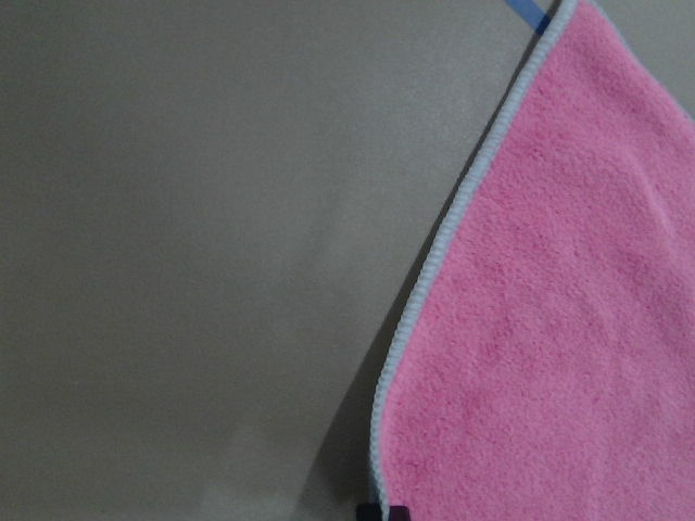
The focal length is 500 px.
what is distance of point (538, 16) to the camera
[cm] ~20.8 cm.
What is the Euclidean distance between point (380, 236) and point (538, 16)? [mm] ~118 mm.
